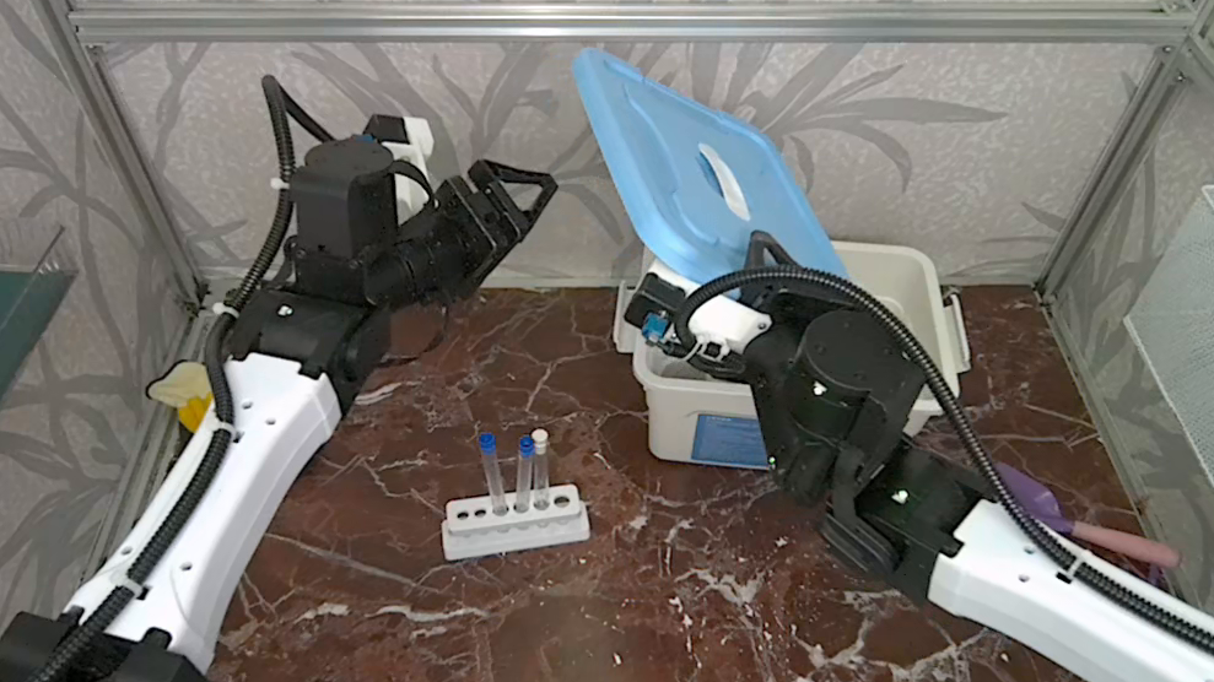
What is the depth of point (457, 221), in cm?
67.4
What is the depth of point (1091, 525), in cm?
100.7
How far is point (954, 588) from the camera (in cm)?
51.8
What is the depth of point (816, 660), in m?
0.914
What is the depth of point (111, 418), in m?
1.099
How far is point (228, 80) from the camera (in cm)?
104.9
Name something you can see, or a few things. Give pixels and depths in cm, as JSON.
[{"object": "white test tube rack", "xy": [475, 525], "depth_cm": 96.6}]
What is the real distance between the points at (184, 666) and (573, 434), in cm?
69.2
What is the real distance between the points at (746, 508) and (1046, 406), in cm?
41.1
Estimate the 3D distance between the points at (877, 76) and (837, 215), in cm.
21.1
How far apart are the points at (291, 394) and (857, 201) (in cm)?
88.1
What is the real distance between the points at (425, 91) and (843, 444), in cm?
72.6
